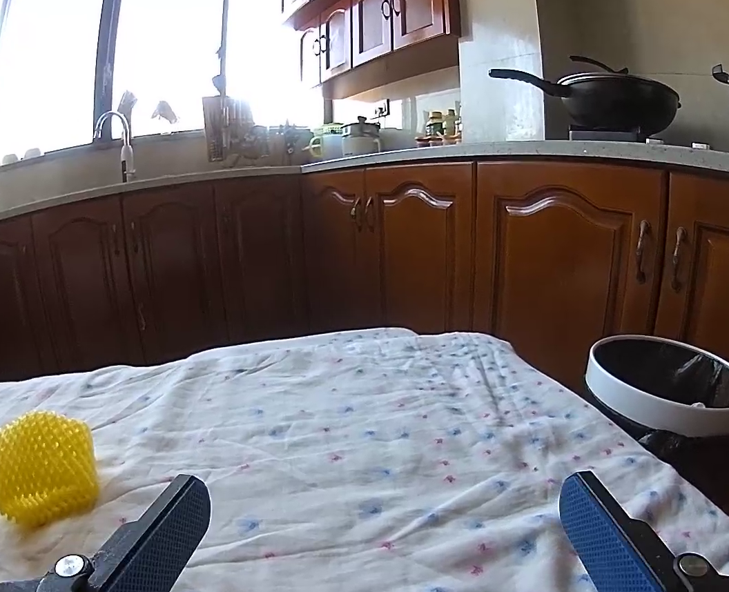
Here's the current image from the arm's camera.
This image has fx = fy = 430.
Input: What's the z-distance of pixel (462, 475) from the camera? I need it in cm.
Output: around 27.2 cm
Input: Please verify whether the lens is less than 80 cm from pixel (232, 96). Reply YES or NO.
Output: NO
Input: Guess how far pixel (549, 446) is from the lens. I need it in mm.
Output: around 294 mm
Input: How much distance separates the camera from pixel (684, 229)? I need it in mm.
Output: around 560 mm
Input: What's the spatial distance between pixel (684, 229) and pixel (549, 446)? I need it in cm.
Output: around 52.7 cm
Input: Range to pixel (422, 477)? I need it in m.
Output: around 0.272 m
